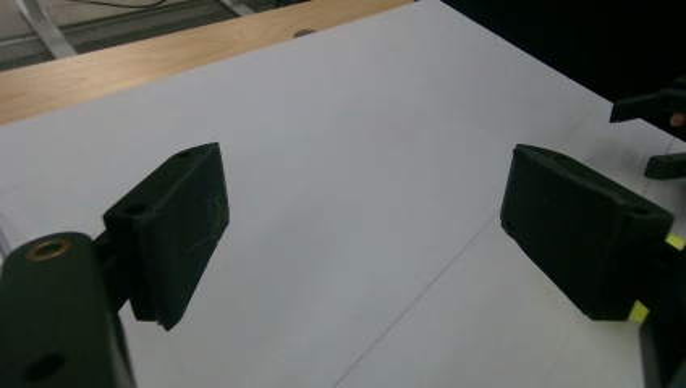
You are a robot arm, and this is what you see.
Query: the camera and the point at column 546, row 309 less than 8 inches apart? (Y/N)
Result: N
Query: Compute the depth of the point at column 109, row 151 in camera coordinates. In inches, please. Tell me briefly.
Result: I'd say 10.6 inches.
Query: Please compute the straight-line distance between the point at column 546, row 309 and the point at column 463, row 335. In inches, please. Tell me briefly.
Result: Approximately 3.0 inches.
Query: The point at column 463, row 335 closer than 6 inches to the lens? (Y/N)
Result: N
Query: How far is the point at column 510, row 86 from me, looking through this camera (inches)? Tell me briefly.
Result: Its depth is about 17.8 inches.
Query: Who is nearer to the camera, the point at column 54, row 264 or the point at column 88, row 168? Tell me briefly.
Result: The point at column 54, row 264 is the nearer one.
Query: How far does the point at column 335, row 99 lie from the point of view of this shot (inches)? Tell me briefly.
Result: The point at column 335, row 99 sits about 14.2 inches away.
